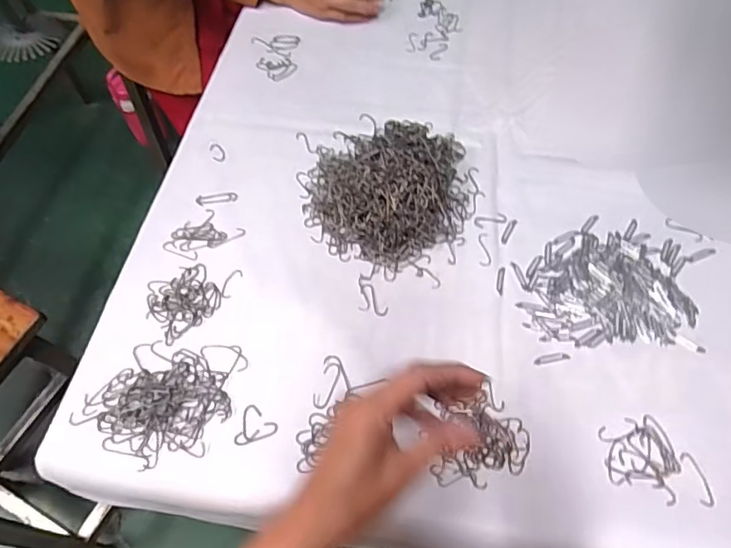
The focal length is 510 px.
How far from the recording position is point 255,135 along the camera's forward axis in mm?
624

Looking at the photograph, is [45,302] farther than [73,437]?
Yes

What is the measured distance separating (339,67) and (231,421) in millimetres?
473

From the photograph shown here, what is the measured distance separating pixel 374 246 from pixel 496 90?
0.919 ft

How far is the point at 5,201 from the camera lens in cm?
141.9

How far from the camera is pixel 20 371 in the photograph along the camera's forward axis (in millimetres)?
1124

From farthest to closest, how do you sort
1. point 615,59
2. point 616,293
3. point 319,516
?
1. point 615,59
2. point 616,293
3. point 319,516

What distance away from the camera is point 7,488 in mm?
1064

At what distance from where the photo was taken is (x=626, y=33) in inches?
26.56

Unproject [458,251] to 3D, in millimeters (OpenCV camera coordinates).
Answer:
(96, -24, 534)

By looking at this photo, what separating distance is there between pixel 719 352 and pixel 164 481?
0.501 metres

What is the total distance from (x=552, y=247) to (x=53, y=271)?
4.925 ft

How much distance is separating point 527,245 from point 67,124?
5.305ft

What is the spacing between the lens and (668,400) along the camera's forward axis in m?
0.451

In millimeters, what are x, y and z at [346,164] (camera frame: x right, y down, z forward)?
(-21, -120, 564)

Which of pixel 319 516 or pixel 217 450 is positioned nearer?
pixel 319 516

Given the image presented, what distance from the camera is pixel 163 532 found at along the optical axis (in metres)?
1.082

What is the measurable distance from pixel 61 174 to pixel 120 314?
1322mm

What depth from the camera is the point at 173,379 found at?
470mm

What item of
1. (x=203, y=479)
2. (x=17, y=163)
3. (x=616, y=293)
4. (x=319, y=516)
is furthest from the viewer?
(x=17, y=163)

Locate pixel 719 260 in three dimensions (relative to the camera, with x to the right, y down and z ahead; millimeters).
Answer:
(354, -14, 514)

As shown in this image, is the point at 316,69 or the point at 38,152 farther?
the point at 38,152

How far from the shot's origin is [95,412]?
18.00 inches
